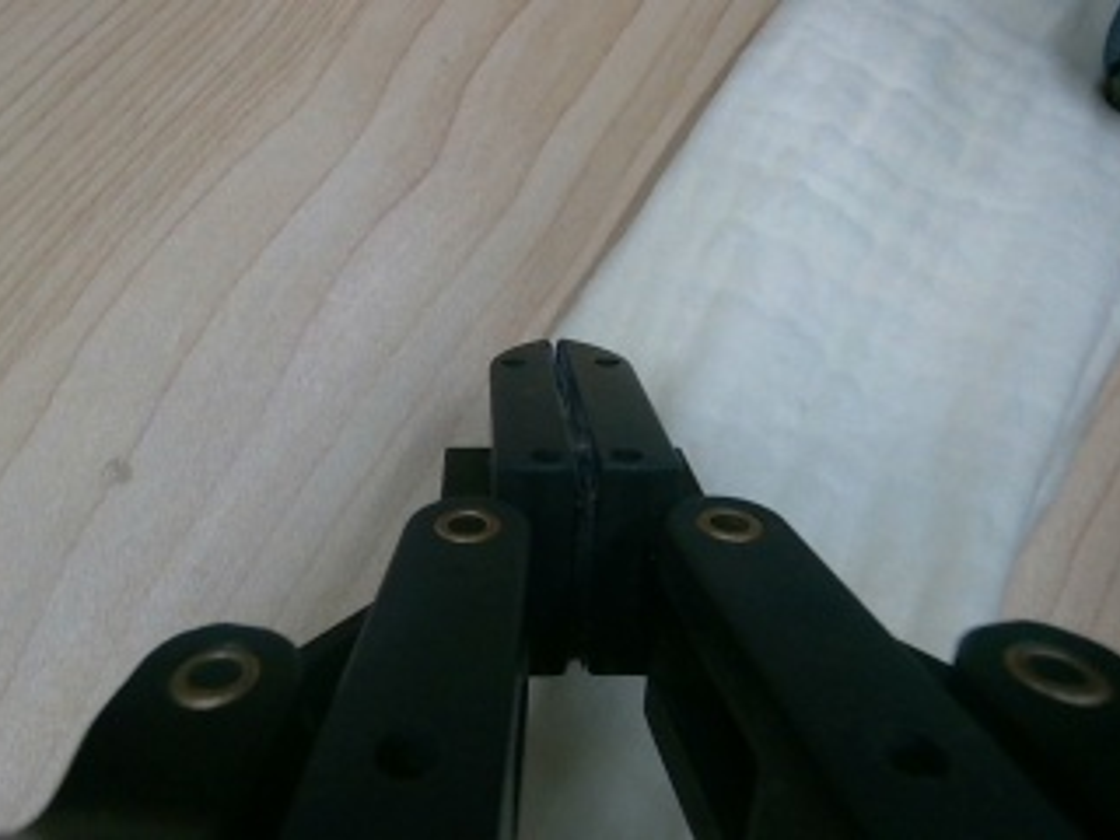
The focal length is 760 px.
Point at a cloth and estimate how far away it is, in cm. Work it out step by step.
Location: (876, 330)
Edge pixels: (701, 115), (1102, 384)
Span in pixels = sqrt((1102 - 701)**2 + (384 - 115)**2) = 483 px
True span ~ 8.0 cm
Distance from the camera = focal length * true span / span in pixels = 760 * 8.0 / 483 = 12.6 cm
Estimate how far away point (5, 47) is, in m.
0.14
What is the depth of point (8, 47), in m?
0.14
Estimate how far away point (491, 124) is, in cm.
13.6
